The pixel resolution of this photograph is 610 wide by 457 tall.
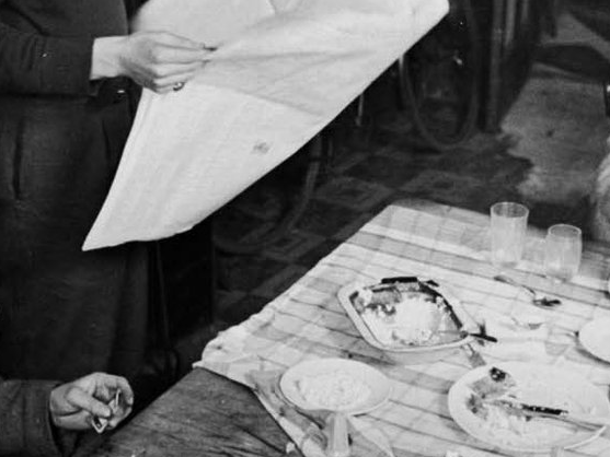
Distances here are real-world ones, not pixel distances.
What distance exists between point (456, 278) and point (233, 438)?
20.7 inches

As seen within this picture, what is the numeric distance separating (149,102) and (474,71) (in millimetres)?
524

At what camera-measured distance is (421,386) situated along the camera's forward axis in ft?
6.70

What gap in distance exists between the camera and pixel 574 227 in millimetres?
2145

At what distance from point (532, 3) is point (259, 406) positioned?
761mm

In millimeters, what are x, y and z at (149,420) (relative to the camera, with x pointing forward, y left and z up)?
(1941, 228, -284)

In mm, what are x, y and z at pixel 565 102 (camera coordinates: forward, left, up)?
(2069, -425, 206)

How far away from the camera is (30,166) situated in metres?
2.00

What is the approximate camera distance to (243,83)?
202cm

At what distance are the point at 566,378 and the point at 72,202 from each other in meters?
0.83

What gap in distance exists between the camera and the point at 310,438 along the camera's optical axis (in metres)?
1.94

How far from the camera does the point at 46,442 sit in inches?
82.3

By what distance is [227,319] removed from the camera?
2.15m

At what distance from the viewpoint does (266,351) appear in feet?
6.85

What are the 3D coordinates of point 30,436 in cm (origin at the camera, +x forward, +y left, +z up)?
(209, 43, -33)

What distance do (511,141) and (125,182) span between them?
2.07 ft

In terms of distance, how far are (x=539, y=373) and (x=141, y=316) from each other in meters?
0.65

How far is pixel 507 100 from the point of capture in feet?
6.87
